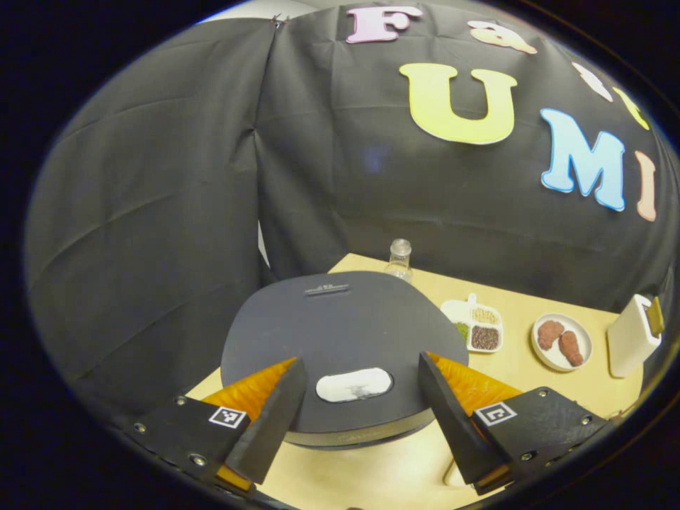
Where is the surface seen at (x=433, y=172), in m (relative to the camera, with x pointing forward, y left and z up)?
(0.589, -0.273, 0.281)

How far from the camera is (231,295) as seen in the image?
800mm

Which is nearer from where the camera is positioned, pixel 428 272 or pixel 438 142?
pixel 438 142

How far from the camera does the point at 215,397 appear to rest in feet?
0.264

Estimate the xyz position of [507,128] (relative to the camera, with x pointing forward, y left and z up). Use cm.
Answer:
(40.9, -46.2, 41.9)

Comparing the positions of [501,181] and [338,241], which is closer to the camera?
[501,181]

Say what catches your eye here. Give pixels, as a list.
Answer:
- rice cooker [339,339]

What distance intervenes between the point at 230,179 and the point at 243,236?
244 millimetres

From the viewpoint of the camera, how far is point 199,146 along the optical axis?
22.08 inches

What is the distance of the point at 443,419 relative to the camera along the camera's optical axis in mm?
74

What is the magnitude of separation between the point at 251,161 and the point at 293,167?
0.555 feet

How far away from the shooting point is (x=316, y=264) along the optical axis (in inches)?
36.27

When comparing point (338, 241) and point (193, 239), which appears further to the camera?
point (338, 241)

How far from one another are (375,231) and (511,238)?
0.466 m

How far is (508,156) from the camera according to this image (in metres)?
0.453

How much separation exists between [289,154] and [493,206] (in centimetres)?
70.9

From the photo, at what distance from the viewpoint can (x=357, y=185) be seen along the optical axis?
2.366 ft

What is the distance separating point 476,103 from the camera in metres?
0.419
